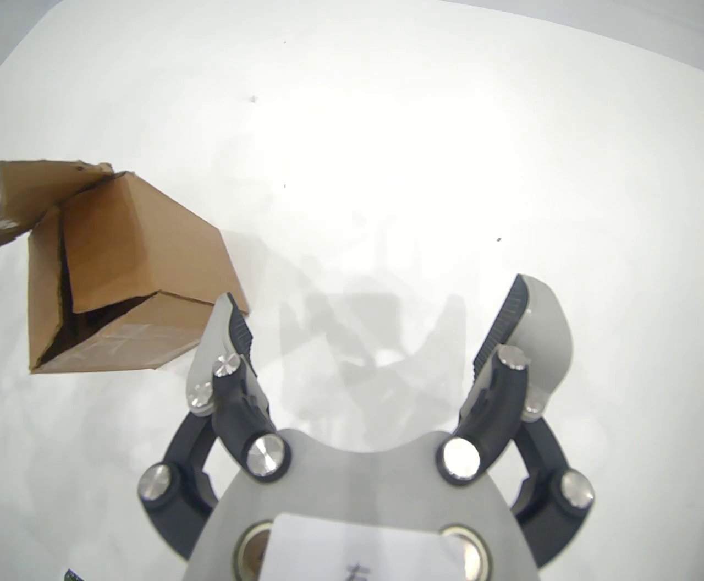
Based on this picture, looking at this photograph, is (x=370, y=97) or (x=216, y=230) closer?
(x=216, y=230)

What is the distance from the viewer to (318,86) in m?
0.244

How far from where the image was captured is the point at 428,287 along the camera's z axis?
185mm

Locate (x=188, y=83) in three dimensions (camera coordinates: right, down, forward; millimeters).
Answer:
(-180, -202, 260)

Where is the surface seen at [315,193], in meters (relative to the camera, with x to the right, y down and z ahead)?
(-0.036, -0.068, 0.212)

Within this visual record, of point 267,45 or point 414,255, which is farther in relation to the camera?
point 267,45

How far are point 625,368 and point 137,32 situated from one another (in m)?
0.596

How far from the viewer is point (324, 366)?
6.93 inches

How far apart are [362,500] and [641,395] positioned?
0.204 meters

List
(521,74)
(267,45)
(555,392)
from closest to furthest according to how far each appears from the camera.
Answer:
(555,392), (521,74), (267,45)

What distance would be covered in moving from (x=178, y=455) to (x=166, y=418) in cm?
14.1

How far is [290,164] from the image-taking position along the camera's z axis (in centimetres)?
22.2

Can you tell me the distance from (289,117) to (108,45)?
308mm

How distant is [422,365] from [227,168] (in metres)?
0.226

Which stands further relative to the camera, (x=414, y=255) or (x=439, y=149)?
(x=439, y=149)

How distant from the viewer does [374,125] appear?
226mm

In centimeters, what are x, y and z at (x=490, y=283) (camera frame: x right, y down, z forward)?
(8.9, 0.4, 18.3)

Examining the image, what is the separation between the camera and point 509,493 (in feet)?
0.488

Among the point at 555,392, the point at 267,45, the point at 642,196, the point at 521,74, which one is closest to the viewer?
the point at 555,392

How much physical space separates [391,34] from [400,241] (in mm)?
221

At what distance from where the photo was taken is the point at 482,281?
183 mm

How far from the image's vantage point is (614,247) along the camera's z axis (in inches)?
7.15

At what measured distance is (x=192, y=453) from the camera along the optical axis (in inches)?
2.81
